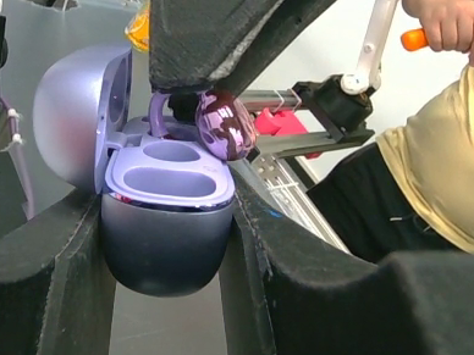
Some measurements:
Q: Fingertips to the lavender charging case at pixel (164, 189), what's the distance?
A: 53 millimeters in a straight line.
